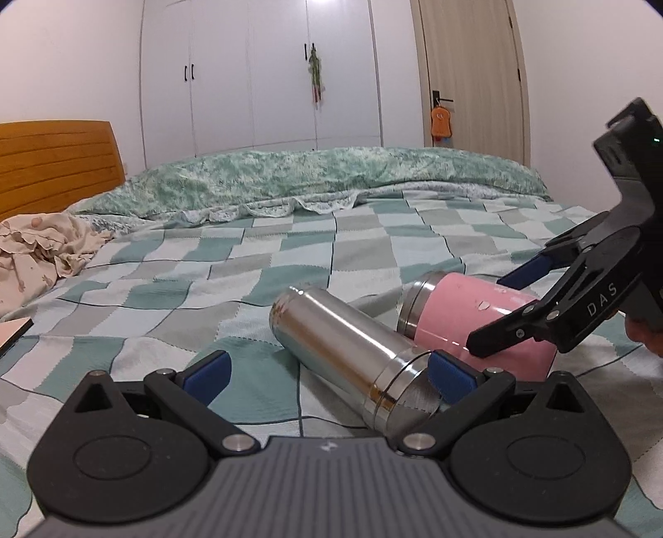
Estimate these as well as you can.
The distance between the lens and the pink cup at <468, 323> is eighteen centimetres.
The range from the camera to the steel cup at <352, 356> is eighteen centimetres.
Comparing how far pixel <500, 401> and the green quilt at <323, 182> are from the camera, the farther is the green quilt at <323, 182>.
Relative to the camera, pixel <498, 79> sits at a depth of one hundred seventy centimetres.
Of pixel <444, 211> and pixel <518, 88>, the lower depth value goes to pixel <444, 211>.
